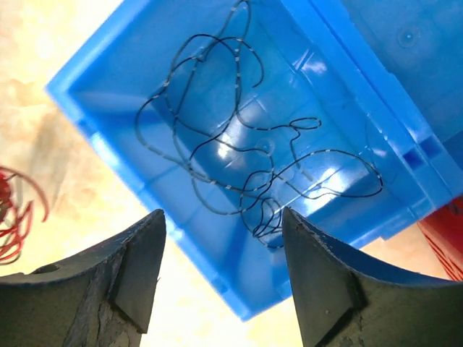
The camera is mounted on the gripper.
Is the blue bin seen at column 325, row 75 closest to the left or right edge of the photo?
Right.
For someone being photographed and looking back at this camera, is the blue bin seen at column 325, row 75 on their left or right?
Left.
